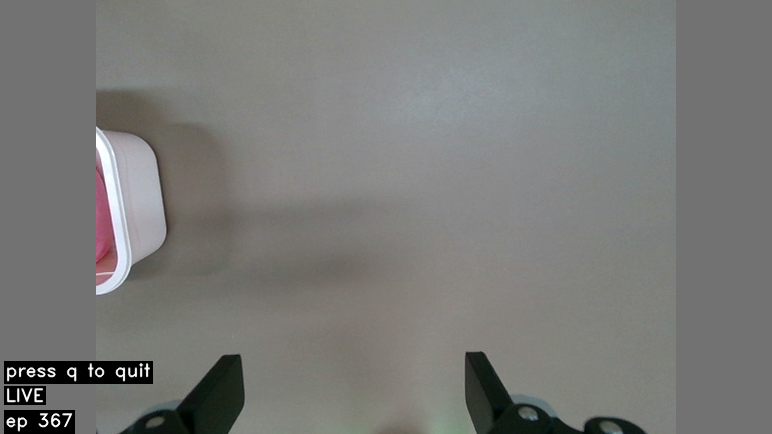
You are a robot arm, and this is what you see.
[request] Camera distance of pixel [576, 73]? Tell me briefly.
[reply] Approximately 0.558 metres.
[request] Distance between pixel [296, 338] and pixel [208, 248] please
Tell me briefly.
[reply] Around 0.214 metres.
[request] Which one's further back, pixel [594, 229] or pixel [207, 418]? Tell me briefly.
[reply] Pixel [594, 229] is farther.
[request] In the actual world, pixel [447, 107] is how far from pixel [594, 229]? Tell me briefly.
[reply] Around 0.304 metres, point to point.
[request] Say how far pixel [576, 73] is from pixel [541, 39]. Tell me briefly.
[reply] They're about 0.072 metres apart.
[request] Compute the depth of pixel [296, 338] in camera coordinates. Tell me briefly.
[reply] Roughly 0.648 metres.
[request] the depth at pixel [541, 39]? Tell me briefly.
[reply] It's 0.551 metres away.
